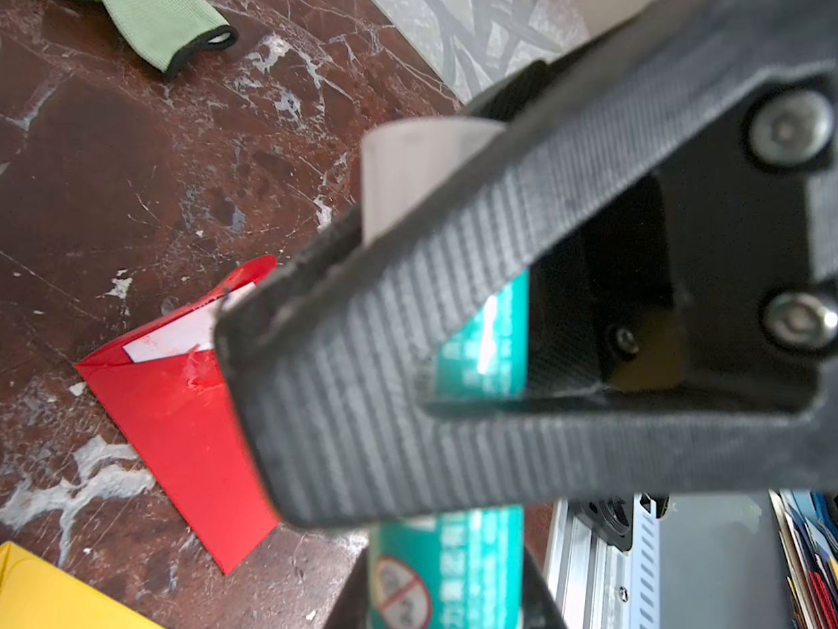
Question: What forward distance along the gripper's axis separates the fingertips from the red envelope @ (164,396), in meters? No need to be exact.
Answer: 0.11m

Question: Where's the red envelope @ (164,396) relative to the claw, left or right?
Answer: Left

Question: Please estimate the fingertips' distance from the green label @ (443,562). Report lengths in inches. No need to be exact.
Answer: 2in

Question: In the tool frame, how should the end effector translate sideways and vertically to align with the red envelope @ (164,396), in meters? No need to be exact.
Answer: 0.13m left; 0.04m down

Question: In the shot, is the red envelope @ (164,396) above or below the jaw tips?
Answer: Above

